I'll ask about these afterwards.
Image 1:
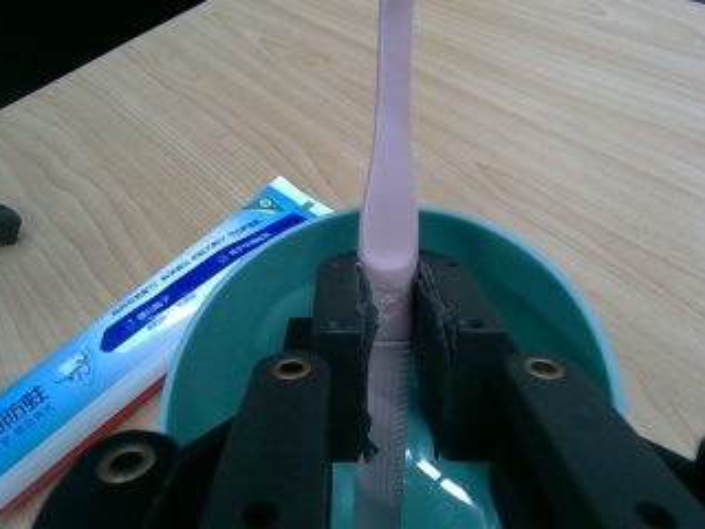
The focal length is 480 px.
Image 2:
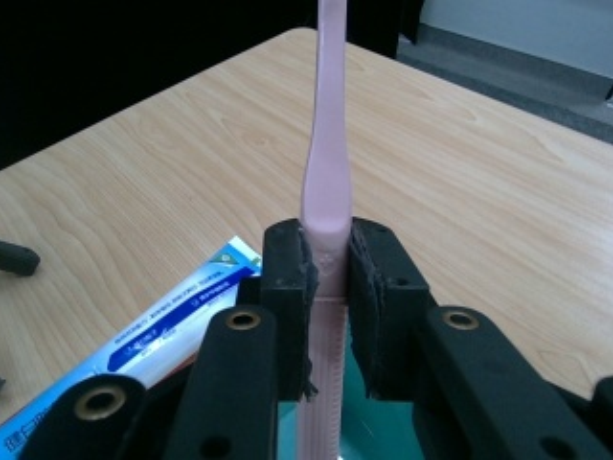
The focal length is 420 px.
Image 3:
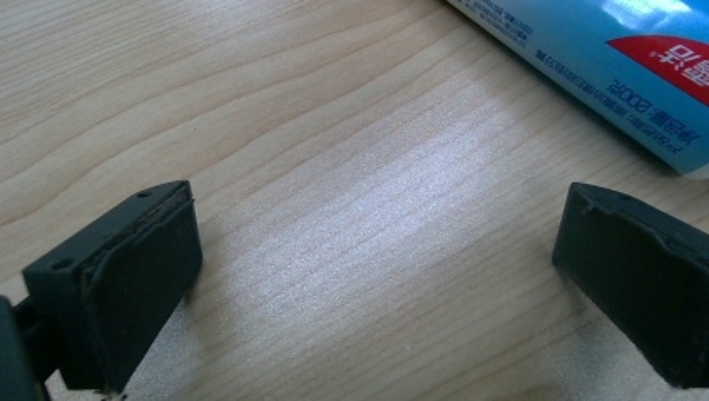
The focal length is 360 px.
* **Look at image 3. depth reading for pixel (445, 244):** 0.10 m.
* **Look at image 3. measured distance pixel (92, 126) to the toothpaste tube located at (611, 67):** 0.15 m.
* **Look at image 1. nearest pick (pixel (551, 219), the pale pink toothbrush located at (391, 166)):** The pale pink toothbrush located at (391, 166).
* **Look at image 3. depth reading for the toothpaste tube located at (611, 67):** 0.10 m.
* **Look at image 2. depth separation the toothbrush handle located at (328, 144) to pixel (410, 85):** 0.35 m.
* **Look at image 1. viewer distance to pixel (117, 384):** 0.19 m.
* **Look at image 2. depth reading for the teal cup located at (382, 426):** 0.20 m.
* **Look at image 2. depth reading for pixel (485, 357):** 0.06 m.
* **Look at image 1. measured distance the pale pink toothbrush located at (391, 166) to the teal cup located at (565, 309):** 0.05 m.
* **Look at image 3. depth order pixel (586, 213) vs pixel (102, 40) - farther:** Pixel (102, 40).
